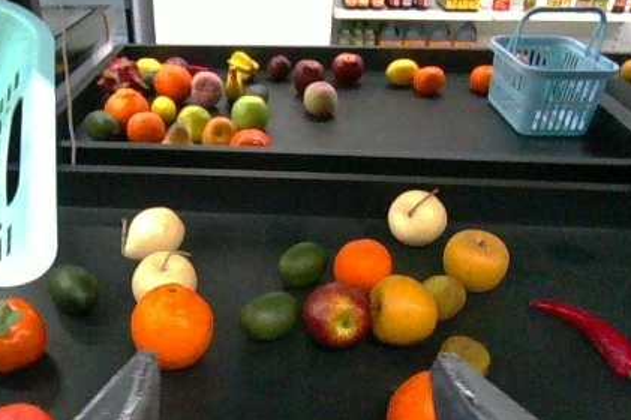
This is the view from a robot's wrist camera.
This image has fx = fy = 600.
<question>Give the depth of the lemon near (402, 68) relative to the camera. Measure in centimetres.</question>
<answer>Approximately 158.7 centimetres.</answer>
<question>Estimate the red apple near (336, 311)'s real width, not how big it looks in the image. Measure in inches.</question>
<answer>That'd be about 3.2 inches.</answer>
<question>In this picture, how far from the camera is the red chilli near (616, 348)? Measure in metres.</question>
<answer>Estimated at 0.696 metres.</answer>
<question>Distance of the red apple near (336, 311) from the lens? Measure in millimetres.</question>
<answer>The depth is 713 millimetres.</answer>
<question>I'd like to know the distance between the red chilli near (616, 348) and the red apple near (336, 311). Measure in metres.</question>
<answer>~0.332 metres</answer>
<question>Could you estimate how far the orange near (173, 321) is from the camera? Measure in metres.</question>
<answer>Its depth is about 0.670 metres.</answer>
